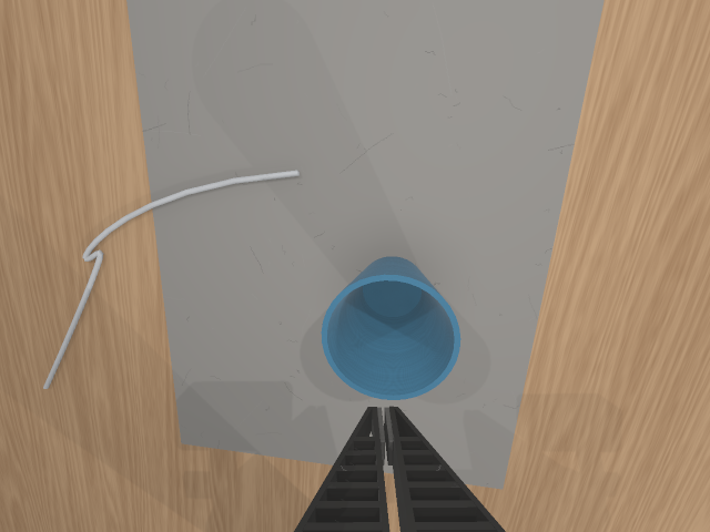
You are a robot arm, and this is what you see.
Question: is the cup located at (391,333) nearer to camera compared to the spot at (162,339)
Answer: yep

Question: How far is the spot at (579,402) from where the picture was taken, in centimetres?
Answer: 24.7 cm, roughly.

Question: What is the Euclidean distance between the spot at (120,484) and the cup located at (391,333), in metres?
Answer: Best guess: 0.335 m.

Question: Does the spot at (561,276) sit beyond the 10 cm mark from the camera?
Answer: yep

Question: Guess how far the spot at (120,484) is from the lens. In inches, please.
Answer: Its depth is about 13.1 in.

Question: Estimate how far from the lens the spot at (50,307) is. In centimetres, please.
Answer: Roughly 28.6 cm from the viewpoint.

